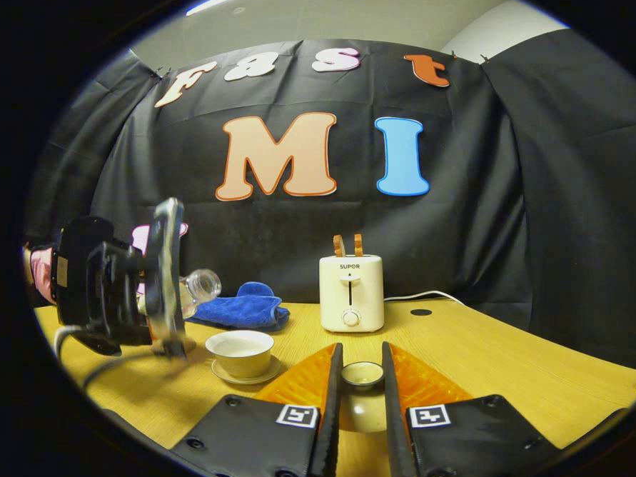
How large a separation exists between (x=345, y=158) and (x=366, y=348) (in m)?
0.59

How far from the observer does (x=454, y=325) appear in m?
0.39

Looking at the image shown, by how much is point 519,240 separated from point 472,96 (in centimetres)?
71.3

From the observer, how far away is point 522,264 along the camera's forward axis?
1.616 ft

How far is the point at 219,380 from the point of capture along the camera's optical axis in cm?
22.6

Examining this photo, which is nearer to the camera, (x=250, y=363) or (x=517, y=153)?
(x=250, y=363)

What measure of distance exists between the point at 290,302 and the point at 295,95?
830mm

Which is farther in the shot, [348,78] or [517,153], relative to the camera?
[348,78]

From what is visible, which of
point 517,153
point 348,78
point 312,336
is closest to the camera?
point 312,336

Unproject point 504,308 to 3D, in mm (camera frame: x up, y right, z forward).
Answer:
(-260, 584, 520)

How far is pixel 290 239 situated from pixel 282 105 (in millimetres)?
545

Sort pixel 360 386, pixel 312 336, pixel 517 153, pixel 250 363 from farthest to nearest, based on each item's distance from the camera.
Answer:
pixel 517 153
pixel 312 336
pixel 250 363
pixel 360 386

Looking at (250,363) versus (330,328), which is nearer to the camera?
(250,363)

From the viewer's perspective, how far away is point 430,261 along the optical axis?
0.61 metres

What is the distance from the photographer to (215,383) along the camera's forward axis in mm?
215

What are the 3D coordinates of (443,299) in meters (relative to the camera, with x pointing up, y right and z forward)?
(-0.222, 0.391, 0.620)

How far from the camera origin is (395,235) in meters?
0.64

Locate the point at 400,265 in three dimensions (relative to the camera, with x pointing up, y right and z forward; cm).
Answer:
(-9.0, 23.9, 63.4)

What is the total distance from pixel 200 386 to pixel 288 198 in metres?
0.59

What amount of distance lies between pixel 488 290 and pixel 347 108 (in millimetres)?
846

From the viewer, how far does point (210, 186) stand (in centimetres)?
70.8

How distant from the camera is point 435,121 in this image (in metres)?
0.65

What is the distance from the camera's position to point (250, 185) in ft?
2.27
